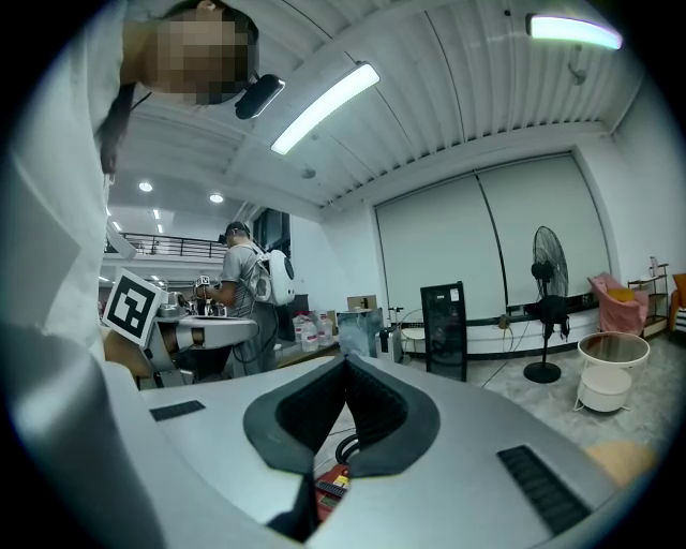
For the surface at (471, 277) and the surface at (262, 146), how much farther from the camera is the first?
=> 0.39 m.
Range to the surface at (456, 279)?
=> 2.08 m.
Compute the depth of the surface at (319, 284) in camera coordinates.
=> 3.47 m.
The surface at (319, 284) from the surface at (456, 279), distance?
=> 2.57 m.
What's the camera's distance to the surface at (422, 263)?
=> 2.38 m.
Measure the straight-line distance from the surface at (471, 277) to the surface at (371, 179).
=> 2.27 m.
